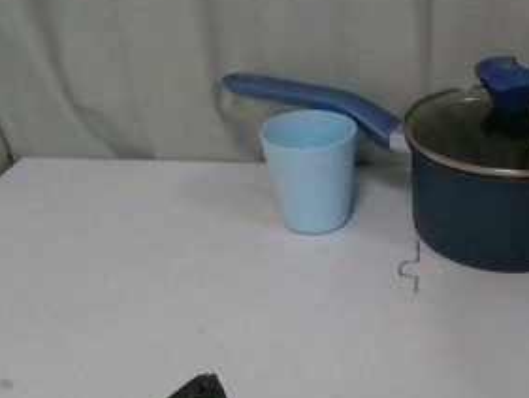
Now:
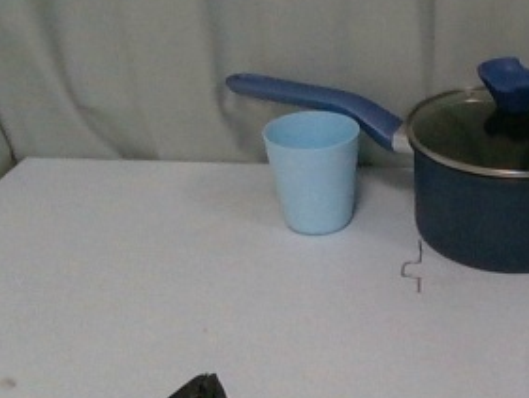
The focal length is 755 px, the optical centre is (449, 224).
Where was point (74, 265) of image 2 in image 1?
[71, 264]
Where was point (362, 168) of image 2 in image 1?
[359, 167]
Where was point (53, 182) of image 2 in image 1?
[50, 181]
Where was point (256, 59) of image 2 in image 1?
[254, 58]
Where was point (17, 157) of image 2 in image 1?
[14, 157]
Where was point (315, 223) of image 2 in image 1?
[312, 222]
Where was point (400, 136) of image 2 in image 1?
[397, 135]
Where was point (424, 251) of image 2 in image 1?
[421, 250]
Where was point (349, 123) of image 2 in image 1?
[346, 122]
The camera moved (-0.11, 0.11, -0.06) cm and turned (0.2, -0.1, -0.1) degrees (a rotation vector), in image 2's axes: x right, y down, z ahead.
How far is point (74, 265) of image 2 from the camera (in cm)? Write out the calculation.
Same point in image 1: (71, 264)
Lens distortion: small
Corrected for the turn = (71, 264) rotated by (-0.2, 0.1, 0.1) degrees = (73, 266)
Shift in x = 73 - 74 = -1 px, too small to triangulate
Depth by eye: about 57.6 cm
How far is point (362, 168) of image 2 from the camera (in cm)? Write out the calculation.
Same point in image 1: (359, 167)
Lens distortion: small
Corrected for the turn = (359, 167) rotated by (-0.2, 0.1, 0.1) degrees = (360, 170)
Shift in x = 360 - 362 = -2 px, too small to triangulate
Depth by eye: about 71.9 cm
